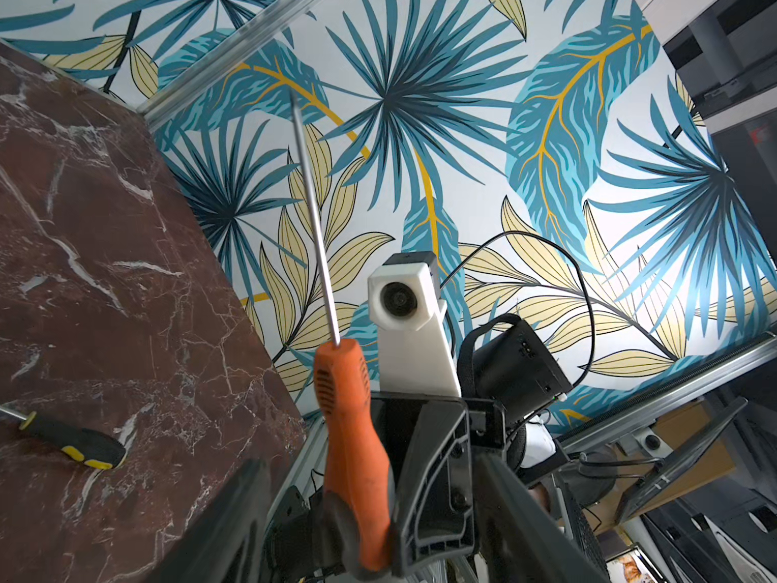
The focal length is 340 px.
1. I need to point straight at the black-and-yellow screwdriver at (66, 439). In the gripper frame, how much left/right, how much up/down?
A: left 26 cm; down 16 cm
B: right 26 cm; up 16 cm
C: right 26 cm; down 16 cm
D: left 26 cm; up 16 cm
A
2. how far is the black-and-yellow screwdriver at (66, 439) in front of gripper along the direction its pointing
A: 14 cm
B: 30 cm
A
